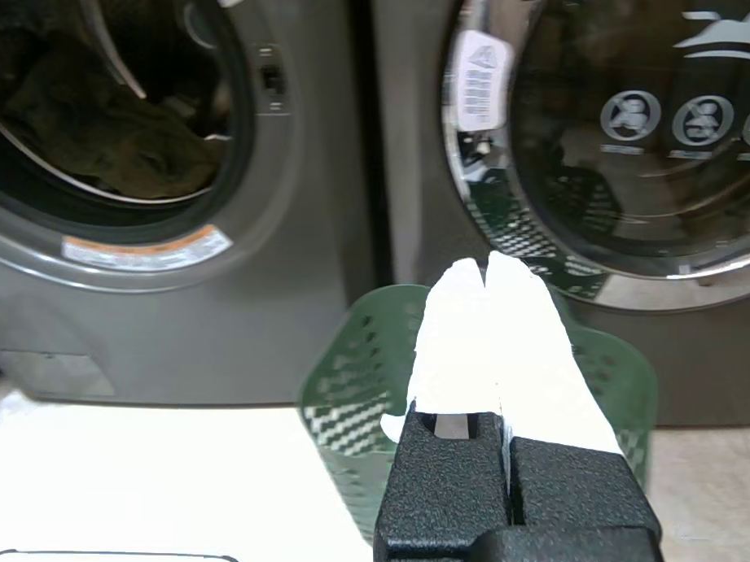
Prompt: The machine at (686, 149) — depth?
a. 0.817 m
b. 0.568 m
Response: b. 0.568 m

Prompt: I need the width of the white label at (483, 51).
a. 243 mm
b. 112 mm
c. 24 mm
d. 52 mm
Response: d. 52 mm

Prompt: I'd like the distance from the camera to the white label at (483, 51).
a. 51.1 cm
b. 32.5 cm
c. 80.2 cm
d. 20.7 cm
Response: a. 51.1 cm

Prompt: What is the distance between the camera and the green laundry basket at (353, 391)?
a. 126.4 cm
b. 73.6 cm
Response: b. 73.6 cm

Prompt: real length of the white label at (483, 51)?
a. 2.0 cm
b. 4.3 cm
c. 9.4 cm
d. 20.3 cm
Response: c. 9.4 cm

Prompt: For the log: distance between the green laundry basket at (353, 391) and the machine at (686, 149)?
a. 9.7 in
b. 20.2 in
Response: b. 20.2 in

